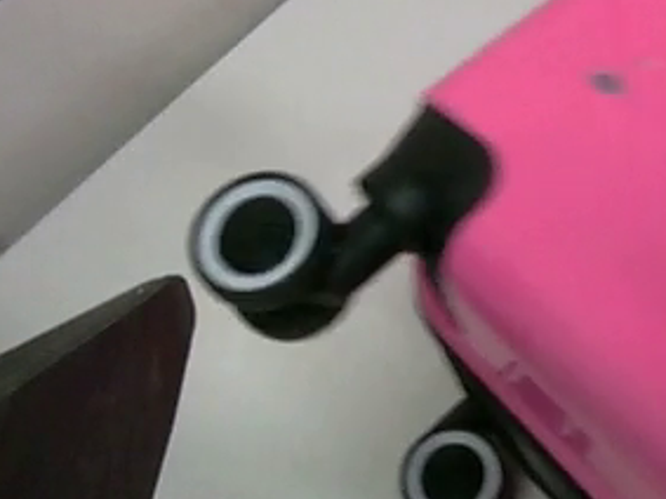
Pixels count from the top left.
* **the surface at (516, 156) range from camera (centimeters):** 33.9
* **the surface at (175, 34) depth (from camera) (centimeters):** 82.6
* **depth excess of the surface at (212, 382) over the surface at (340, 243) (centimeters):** 23.8
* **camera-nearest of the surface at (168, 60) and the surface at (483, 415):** surface at (483, 415)
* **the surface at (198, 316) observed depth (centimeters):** 65.4
